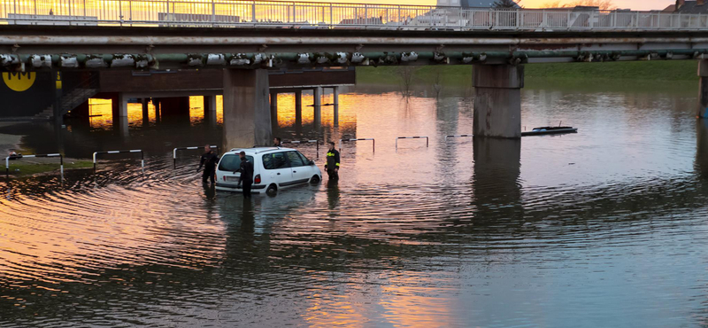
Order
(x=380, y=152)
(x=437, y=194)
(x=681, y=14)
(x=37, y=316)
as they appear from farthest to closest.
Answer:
(x=681, y=14) > (x=380, y=152) > (x=437, y=194) > (x=37, y=316)

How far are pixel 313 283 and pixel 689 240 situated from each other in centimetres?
858

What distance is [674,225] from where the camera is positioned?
19.4 meters

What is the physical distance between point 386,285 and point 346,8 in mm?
21570

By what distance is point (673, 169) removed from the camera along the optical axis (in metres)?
29.7

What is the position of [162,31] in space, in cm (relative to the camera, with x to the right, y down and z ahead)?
(-657, -454, 2822)

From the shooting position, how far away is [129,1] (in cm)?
2836

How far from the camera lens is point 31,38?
2569 centimetres

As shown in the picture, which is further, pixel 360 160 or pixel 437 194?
pixel 360 160

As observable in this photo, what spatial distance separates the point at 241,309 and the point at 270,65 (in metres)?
18.7

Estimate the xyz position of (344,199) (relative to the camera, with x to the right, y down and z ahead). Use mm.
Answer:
(-259, 976, 22984)

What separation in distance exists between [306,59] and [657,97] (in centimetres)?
5389

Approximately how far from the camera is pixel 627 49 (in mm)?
41750

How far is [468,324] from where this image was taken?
12.0m

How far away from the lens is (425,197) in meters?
23.3

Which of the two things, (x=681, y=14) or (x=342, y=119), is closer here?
(x=681, y=14)

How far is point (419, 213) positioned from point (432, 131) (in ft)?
81.3

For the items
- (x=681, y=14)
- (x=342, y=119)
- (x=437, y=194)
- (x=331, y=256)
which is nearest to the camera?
(x=331, y=256)

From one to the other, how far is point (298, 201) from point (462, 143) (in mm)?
17772

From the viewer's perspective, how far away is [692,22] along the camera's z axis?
146 feet

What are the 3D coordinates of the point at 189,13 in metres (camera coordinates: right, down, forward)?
(-5.92, -5.41, 29.70)

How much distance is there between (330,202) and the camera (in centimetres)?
2239

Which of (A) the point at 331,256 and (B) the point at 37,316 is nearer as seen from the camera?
(B) the point at 37,316
